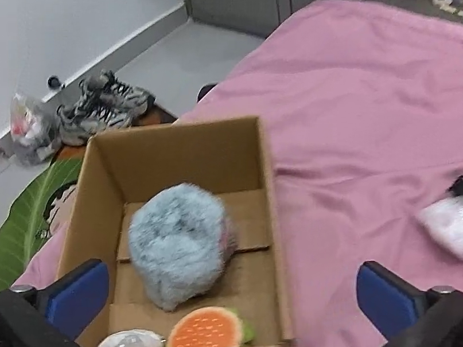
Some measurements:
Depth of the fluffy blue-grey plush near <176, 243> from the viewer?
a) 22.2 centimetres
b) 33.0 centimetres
b
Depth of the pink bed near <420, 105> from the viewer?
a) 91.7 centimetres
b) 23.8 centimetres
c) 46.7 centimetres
c
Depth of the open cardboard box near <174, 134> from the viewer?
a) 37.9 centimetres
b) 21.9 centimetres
a
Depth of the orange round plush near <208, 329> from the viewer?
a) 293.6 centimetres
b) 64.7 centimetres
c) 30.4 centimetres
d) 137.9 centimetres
c
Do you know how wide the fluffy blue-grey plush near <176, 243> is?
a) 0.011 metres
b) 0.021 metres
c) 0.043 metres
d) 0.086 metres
d
